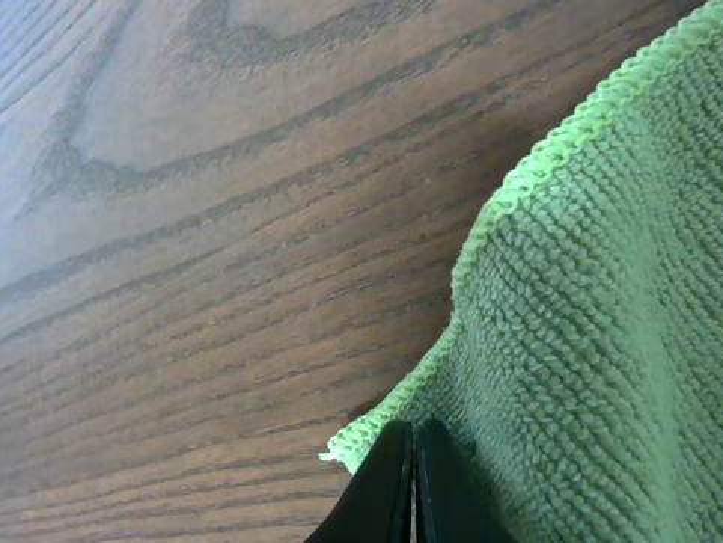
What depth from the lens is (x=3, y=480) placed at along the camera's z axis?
0.205 m

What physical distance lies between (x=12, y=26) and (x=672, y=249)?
0.850ft

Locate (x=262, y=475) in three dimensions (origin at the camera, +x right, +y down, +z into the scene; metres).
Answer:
(-0.024, 0.051, 0.124)

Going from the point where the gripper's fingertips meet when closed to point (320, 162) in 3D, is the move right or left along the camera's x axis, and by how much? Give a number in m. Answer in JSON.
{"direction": "left", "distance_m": 0.019}

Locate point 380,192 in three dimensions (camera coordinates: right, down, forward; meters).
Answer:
(0.004, -0.017, 0.107)

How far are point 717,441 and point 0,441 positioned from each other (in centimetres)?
24.5

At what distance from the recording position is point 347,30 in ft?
0.375

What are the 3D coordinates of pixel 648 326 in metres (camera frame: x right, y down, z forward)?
(0.047, 0.009, 0.075)

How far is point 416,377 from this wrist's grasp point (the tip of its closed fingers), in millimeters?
13

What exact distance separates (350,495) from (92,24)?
0.616ft

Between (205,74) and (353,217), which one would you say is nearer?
(353,217)

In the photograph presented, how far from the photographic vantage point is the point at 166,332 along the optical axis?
0.149m

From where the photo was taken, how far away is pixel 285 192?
4.86 inches

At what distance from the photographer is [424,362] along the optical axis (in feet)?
0.318

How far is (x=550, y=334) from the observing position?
80mm

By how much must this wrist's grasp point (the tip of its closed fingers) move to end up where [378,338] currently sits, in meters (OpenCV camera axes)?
(-0.005, -0.019, 0.011)

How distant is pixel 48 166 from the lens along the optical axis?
7.64 inches

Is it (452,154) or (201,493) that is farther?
(201,493)

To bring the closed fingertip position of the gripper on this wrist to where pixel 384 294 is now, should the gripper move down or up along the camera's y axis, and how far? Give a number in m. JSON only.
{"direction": "up", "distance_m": 0.029}

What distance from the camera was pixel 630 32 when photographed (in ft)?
0.257

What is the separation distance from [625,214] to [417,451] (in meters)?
0.054

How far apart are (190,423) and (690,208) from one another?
132 millimetres

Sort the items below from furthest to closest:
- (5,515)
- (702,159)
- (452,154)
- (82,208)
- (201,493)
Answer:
(5,515)
(82,208)
(201,493)
(452,154)
(702,159)

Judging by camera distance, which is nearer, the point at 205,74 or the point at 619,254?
the point at 619,254

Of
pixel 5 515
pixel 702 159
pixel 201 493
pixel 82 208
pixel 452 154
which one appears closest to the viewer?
pixel 702 159

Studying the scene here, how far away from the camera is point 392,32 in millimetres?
107

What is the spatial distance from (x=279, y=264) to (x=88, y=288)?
0.089 metres
